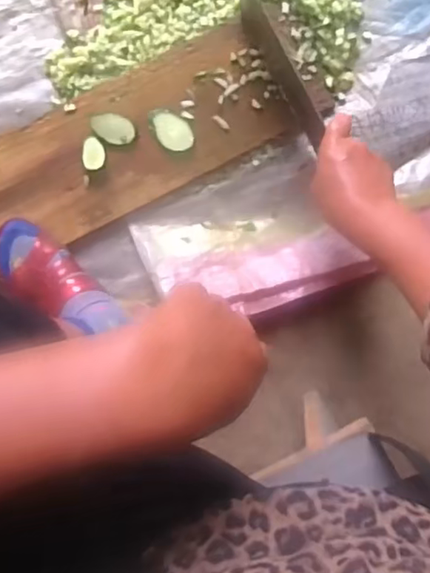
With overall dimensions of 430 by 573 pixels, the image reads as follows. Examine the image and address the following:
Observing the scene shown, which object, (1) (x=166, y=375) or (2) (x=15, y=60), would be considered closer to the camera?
(1) (x=166, y=375)

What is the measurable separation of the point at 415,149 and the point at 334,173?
0.180 metres

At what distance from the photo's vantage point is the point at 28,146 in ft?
2.184

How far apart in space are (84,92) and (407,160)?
0.386 m

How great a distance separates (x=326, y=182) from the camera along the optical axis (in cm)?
56.0

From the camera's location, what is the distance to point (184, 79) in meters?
0.661

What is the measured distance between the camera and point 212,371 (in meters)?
0.292

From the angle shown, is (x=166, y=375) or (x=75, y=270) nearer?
(x=166, y=375)

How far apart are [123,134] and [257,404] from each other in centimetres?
36.7

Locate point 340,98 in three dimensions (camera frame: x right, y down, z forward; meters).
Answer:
(0.146, -0.221, 0.683)

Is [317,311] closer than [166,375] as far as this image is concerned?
No

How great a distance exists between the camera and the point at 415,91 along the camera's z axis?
677 millimetres

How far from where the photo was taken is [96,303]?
62.5 cm

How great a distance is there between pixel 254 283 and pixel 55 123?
0.972 ft

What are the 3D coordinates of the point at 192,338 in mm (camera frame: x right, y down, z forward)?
(-12, 26, 291)

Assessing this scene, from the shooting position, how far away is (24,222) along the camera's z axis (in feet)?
2.143

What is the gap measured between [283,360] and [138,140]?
320 millimetres

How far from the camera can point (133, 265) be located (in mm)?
705

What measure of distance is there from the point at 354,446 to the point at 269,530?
0.198 metres

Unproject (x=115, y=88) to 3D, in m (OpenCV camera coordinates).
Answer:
(-0.116, -0.232, 0.666)

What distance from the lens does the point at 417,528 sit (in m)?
0.366
